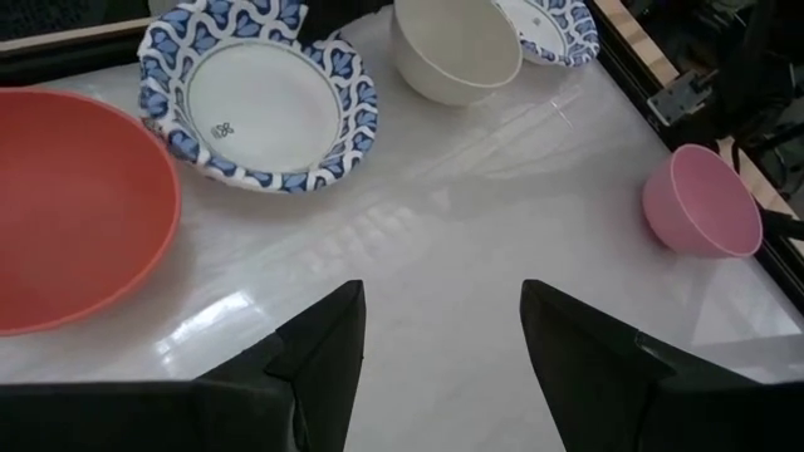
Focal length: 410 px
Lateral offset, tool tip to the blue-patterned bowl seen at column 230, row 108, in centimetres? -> 16 to the left
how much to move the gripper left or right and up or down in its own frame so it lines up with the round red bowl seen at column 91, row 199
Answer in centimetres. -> 24 to the left, then 2 down
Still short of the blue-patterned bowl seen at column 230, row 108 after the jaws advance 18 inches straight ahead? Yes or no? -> No.
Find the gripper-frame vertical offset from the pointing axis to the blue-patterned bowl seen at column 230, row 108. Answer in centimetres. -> 4 up
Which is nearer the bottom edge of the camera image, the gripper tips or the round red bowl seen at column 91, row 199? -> The gripper tips.
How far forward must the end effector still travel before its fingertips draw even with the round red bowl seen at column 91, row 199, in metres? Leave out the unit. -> 0.18
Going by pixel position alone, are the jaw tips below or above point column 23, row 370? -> Above.
